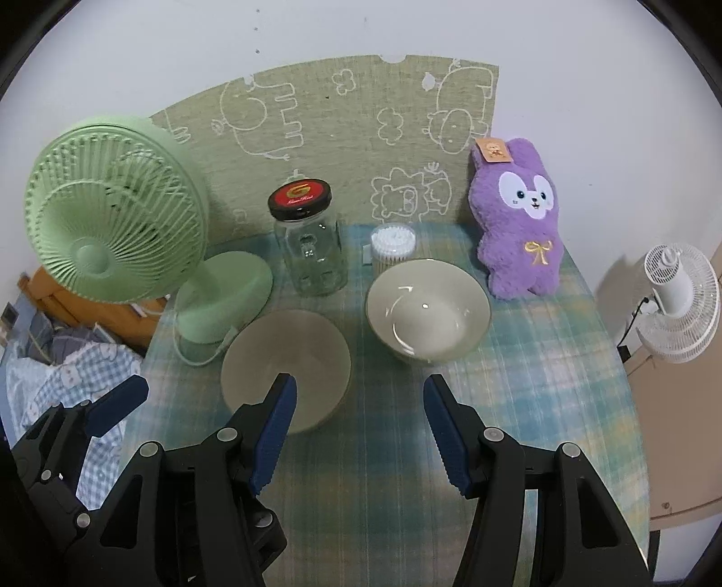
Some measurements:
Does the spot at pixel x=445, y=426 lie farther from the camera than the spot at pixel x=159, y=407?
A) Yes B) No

B

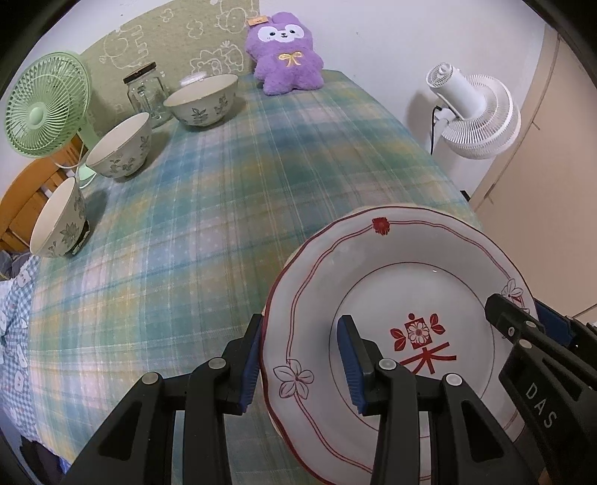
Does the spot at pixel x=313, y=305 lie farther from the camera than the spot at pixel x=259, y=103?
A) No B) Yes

A

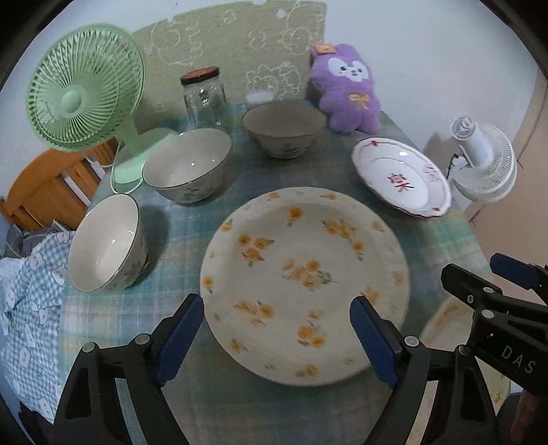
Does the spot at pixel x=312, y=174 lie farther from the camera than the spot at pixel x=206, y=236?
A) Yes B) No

A

